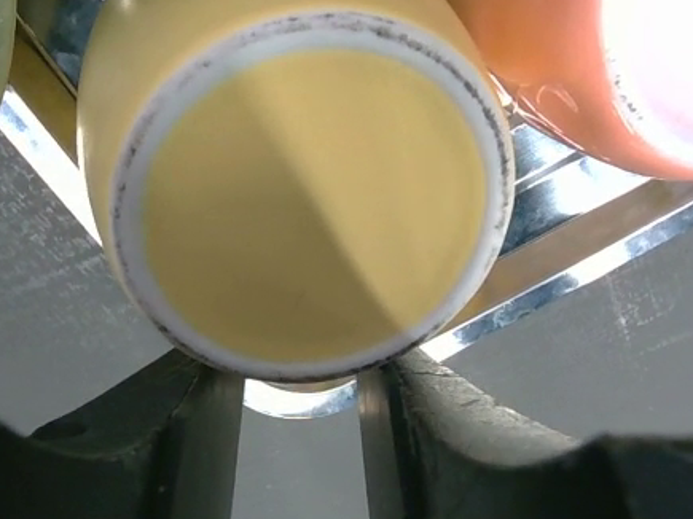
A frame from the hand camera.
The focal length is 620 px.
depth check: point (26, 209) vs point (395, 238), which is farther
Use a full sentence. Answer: Of point (26, 209) and point (395, 238), the camera is farther from point (26, 209).
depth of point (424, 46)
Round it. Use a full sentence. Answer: Point (424, 46) is at a depth of 0.08 m.
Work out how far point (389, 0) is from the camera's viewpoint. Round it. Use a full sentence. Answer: The distance between the camera and point (389, 0) comes out to 0.08 m.
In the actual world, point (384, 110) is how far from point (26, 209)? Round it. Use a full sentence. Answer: The estimated distance from point (26, 209) to point (384, 110) is 0.14 m.
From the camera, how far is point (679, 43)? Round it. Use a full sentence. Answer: Seen from the camera, point (679, 43) lies at a depth of 0.10 m.
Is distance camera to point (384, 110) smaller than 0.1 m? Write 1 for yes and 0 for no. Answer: 1
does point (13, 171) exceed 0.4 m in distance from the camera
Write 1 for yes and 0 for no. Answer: 0
